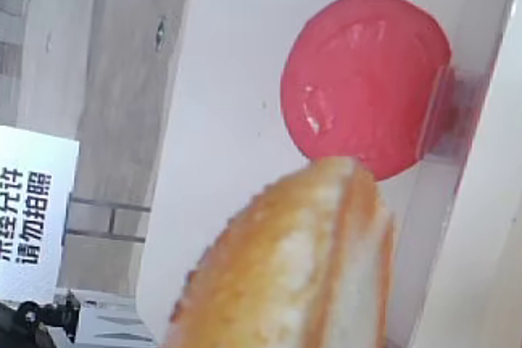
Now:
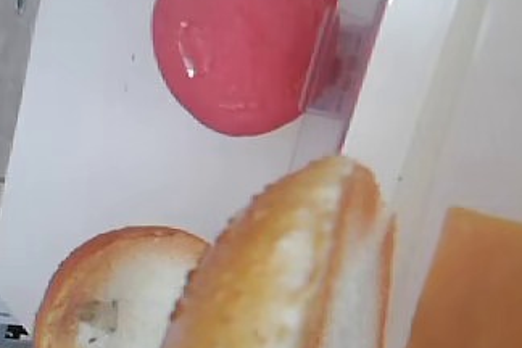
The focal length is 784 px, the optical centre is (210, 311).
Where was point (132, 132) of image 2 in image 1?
[264, 174]
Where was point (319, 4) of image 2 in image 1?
[434, 61]
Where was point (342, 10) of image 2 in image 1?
[456, 66]
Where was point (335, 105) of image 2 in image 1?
[452, 151]
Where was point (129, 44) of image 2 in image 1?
[261, 92]
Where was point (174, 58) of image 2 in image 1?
[300, 118]
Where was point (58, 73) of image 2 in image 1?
[196, 119]
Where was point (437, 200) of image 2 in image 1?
out of view
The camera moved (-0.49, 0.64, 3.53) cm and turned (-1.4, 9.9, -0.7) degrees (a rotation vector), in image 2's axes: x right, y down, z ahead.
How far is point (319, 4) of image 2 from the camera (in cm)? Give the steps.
Same point in image 1: (434, 61)
Lens distortion: small
Without the rotation = (434, 61) rotated by (1.4, -9.9, 0.7) degrees = (297, 50)
Parallax in y = 50 − 4 = 46 px
Pixels from centre = 50 − 311 = -261 px
Depth = (focal length × move down − pixels from centre × move ahead) ÷ parallax = (784 × 0.64 − (-261) × 3.53) ÷ 46 = (501.76 − (-921.33)) ÷ 46 = 1423.09 ÷ 46 = 30.9 cm
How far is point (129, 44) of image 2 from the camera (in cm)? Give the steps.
Same point in image 1: (261, 92)
Lens distortion: small
Without the rotation = (261, 92) rotated by (1.4, -9.9, 0.7) degrees = (128, 70)
Parallax in y = 70 − 44 = 26 px
Pixels from centre = 70 − 311 = -241 px
Depth = (focal length × move down − pixels from centre × move ahead) ÷ parallax = (784 × 0.64 − (-241) × 3.53) ÷ 26 = (501.76 − (-850.73)) ÷ 26 = 1352.49 ÷ 26 = 52.0 cm
